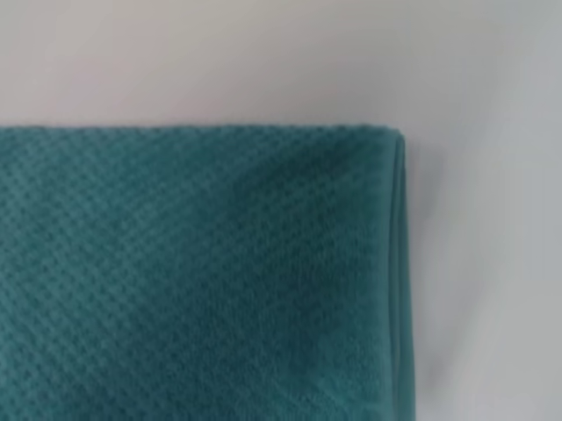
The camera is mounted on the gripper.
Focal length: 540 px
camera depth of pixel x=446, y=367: 26.5 centimetres
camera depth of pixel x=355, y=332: 26.1 centimetres
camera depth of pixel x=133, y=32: 30.4 centimetres
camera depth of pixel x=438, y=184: 27.6 centimetres
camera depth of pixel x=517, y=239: 27.0 centimetres
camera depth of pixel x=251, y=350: 26.3 centimetres
